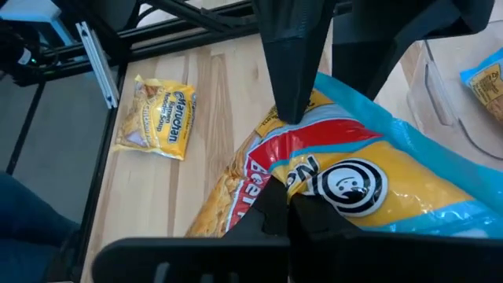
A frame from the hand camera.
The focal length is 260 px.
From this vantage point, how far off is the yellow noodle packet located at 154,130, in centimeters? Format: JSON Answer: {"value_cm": 39.2}
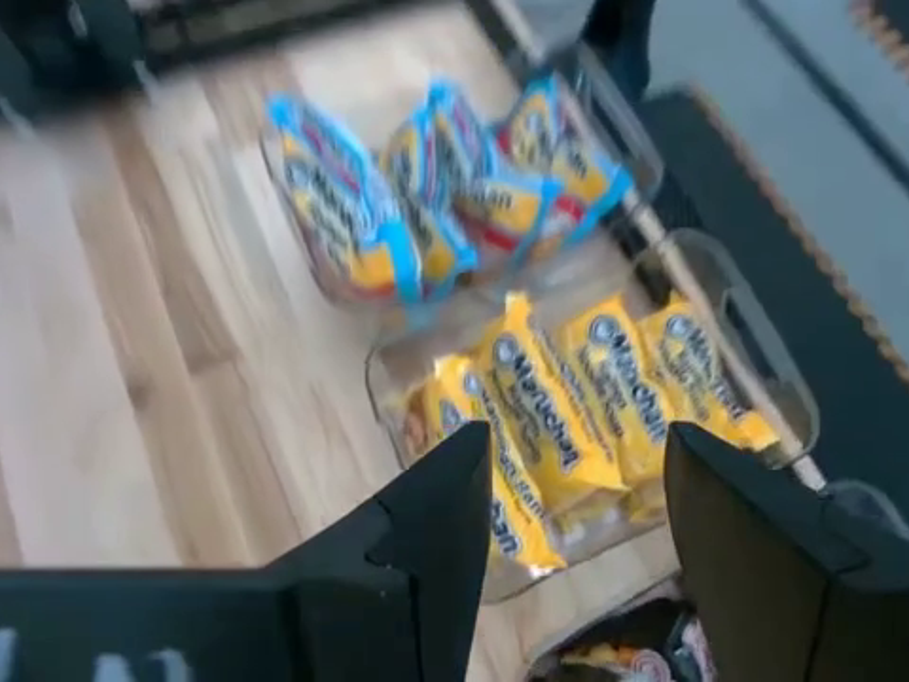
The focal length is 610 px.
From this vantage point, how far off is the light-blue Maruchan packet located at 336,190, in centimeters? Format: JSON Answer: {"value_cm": 39.5}
